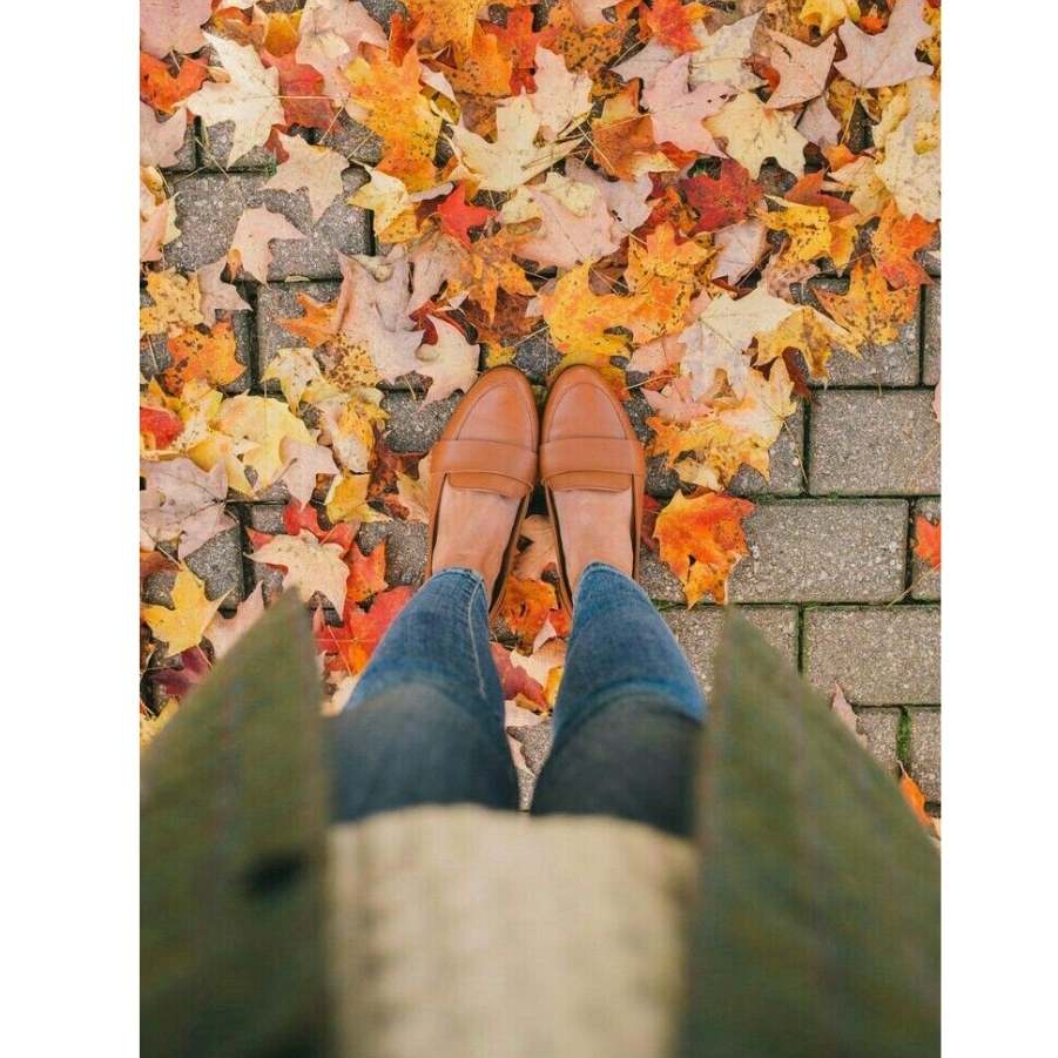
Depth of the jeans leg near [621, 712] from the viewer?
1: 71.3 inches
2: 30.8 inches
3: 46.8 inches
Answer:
2
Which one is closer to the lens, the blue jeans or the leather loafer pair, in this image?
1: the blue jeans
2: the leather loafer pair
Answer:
1
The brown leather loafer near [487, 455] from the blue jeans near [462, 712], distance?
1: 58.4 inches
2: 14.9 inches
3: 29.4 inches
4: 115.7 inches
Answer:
2
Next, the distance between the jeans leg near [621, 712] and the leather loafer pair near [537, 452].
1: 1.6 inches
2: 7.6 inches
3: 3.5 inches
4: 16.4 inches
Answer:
4
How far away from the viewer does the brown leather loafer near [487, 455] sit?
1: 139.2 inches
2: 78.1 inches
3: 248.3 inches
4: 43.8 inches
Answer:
4
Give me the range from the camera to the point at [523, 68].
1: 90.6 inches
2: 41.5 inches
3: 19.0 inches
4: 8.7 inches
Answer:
2
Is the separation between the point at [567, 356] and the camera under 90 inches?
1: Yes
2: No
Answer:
1
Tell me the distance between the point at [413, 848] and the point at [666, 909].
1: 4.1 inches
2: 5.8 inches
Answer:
2
